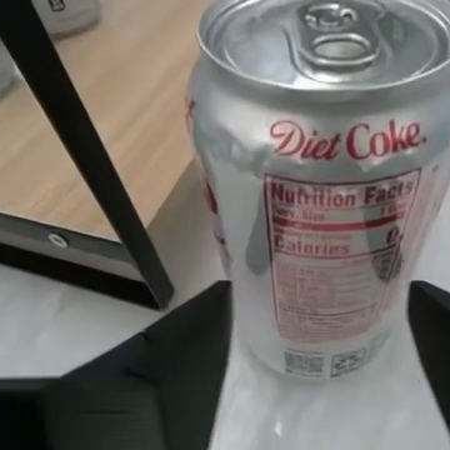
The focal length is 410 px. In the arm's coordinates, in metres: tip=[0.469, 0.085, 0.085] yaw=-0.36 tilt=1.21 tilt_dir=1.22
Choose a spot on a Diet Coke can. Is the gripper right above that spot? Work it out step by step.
Diet Coke can: at (331, 188)
Where the gripper would land: (321, 300)
Offset right in the image ~ 0.001 m
Offset up in the image ~ -0.004 m
Image right, in the arm's axes = (cos(yaw), sin(yaw)) = (cos(-0.36), sin(-0.36)) = (0.936, -0.352)
Image up, in the arm's axes = (-sin(yaw), cos(yaw)) = (0.352, 0.936)
Move = offset right * image right + offset up * image up = 0.001 * (0.936, -0.352) + (-0.004) * (0.352, 0.936) = (0.000, -0.004) m
New position = tip + move = (0.469, 0.085) + (0.000, -0.004) = (0.469, 0.081) m
Length of the move = sqrt(0.000**2 + (-0.004)**2) = 0.004 m
Lined up (within 0.02 m)? 0.004 < 0.02, so yes
